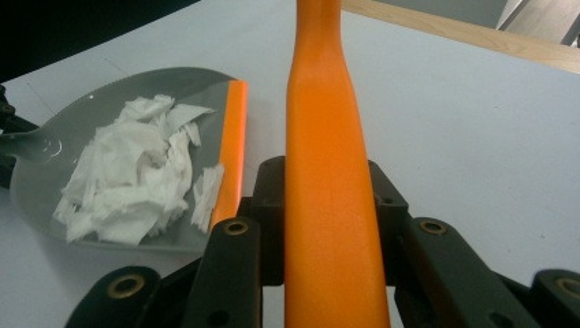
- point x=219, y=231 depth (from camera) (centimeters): 7
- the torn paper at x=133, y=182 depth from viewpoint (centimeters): 22
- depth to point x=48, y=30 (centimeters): 42
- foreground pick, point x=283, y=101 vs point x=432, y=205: point x=432, y=205
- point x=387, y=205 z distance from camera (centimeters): 8
